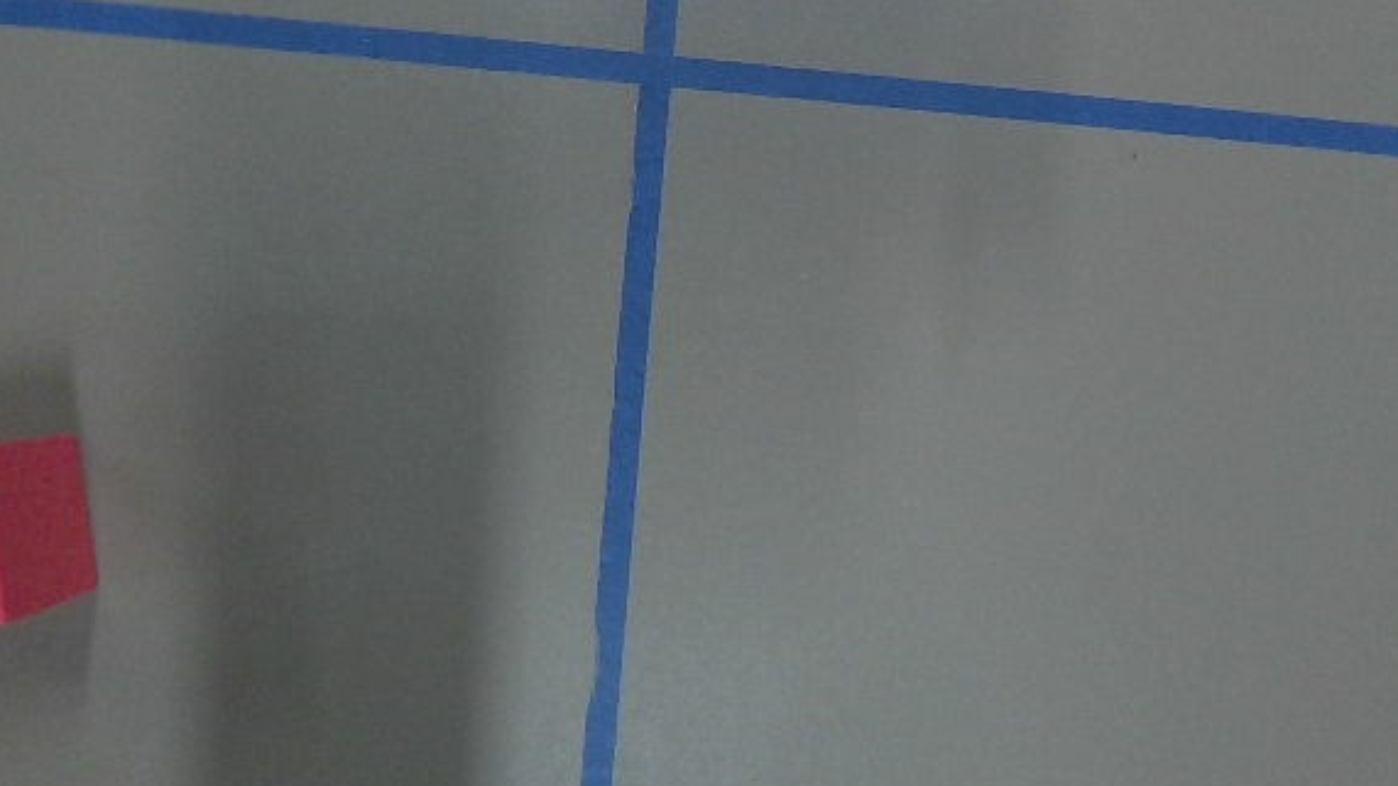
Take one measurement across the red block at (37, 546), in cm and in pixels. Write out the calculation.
Real size ≈ 5.1 cm
Opposite edges: (37, 439), (37, 610)
Size in pixels = 610 - 439 = 171 px
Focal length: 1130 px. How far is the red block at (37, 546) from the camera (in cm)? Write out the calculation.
Depth = focal length × real size / size in pixels = 1130 × 5.1 / 171 = 33.7 cm
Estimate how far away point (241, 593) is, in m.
0.358
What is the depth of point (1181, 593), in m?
0.379
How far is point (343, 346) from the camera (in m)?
0.360
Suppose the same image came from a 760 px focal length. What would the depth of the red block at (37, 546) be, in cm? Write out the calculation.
Depth = focal length × real size / size in pixels = 760 × 5.1 / 171 = 22.7 cm
